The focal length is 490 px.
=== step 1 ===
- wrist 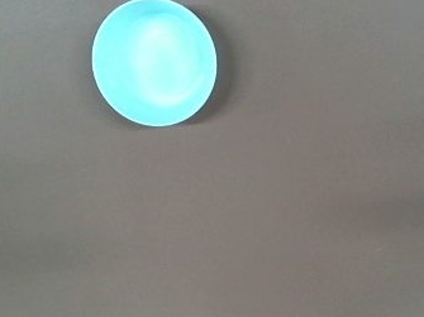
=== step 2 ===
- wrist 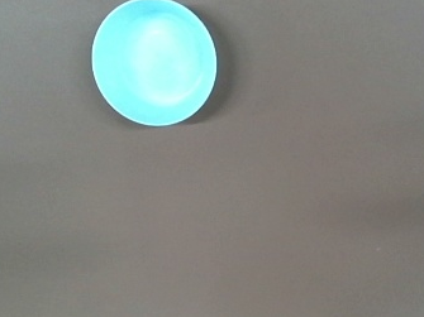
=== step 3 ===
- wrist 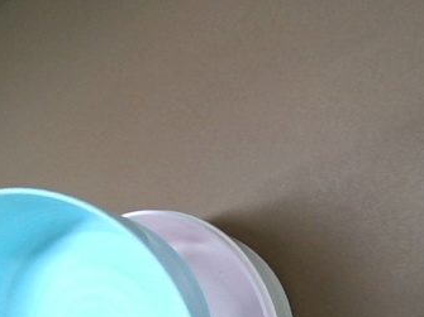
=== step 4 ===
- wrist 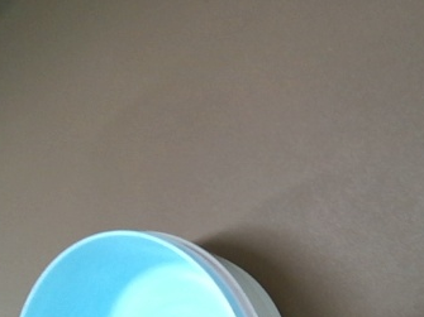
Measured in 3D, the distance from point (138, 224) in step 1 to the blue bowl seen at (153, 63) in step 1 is 183 mm.
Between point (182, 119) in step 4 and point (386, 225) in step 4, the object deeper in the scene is point (182, 119) in step 4.
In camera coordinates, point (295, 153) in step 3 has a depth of 241 mm.
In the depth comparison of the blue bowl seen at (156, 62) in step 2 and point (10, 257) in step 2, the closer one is the blue bowl seen at (156, 62) in step 2.
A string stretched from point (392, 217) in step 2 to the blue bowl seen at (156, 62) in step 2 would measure 311 mm.
